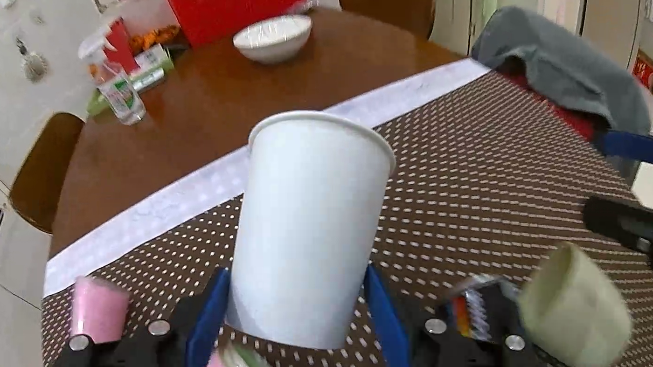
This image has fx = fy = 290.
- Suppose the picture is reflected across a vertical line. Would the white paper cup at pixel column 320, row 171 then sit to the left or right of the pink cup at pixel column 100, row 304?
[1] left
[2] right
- 1
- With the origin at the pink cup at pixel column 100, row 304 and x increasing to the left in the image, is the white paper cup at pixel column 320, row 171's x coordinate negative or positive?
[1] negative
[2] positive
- 1
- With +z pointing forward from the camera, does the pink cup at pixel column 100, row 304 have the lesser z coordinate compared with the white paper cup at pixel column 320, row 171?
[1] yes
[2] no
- 2
